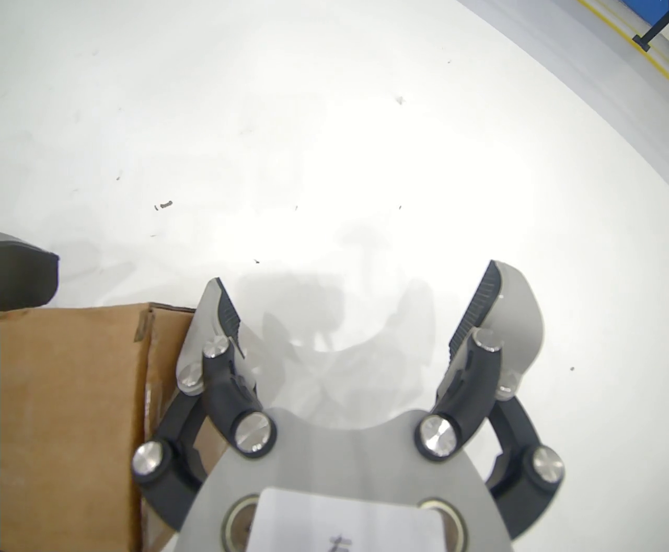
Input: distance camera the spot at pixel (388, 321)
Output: Around 16.8 centimeters.
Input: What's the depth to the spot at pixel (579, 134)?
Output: Looks like 24.1 centimeters.
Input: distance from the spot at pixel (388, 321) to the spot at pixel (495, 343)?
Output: 10.1 centimeters
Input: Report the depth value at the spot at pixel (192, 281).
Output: The depth is 15.9 centimeters.
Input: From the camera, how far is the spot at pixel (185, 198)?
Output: 17.3 centimeters.
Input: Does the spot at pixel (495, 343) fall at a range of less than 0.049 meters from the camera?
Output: No
